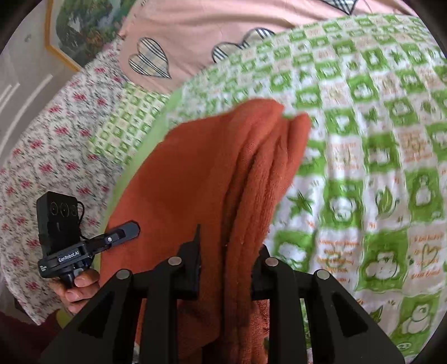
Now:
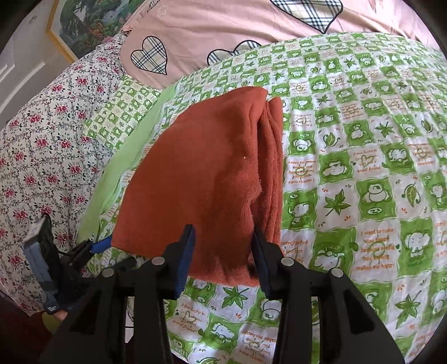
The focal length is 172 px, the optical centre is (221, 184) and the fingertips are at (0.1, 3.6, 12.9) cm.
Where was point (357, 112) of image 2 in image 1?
[423, 150]
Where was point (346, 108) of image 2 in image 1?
[407, 139]
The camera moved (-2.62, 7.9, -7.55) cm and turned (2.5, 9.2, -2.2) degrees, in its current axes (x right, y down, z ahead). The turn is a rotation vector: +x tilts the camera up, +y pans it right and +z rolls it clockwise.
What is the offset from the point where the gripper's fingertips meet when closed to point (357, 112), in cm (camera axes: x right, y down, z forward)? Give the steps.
Match in image 1: (423, 150)
Lens distortion: too large to triangulate
Depth by eye ≈ 16.6 cm
Right of the camera ≈ 18.7 cm
Down from the camera ≈ -9.9 cm
Offset = (right, down, depth) - fingertips = (18.7, -9.9, 16.6) - (0.1, 3.6, 12.9) = (18.6, -13.5, 3.7) cm
Between the fingers? no
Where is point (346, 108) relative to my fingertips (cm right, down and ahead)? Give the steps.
Match in image 1: (407, 139)
Lens distortion: too large to triangulate
Depth by eye ≈ 18.2 cm
Right of the camera ≈ 18.2 cm
Down from the camera ≈ -11.0 cm
Offset = (right, down, depth) - fingertips = (18.2, -11.0, 18.2) - (0.1, 3.6, 12.9) = (18.1, -14.6, 5.3) cm
Between the fingers? no
